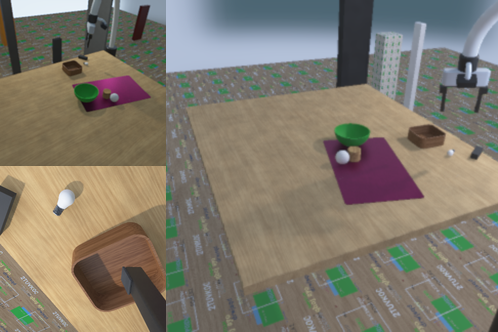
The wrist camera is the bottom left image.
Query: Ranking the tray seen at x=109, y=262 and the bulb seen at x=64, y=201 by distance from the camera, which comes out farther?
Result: the tray
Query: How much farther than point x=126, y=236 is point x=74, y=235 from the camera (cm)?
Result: 4.0 centimetres
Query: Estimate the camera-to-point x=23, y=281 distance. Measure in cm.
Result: 146.7 centimetres
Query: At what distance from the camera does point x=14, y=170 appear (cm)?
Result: 24.9 centimetres
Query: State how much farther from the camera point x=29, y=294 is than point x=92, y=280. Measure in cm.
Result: 120.1 centimetres
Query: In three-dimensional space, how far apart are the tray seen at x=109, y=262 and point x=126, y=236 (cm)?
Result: 7.0 centimetres
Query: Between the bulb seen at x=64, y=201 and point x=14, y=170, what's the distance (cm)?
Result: 7.4 centimetres
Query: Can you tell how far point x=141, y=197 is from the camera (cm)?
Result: 26.9 centimetres
